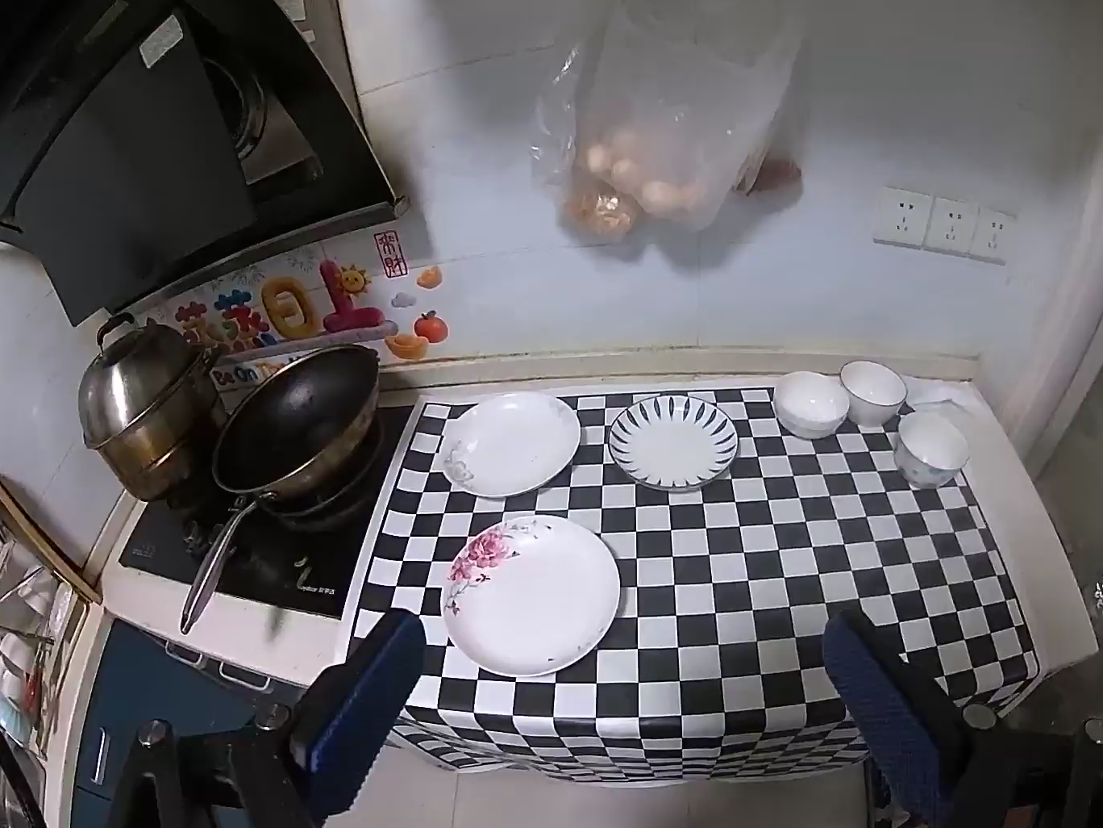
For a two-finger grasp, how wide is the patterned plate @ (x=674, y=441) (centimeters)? 18.1 cm
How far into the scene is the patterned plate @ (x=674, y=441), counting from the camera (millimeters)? 694 mm
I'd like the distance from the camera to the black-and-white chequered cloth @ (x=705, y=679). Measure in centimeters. 46.6 cm
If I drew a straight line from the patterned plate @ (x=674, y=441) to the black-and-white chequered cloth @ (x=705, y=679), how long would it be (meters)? 0.340 m
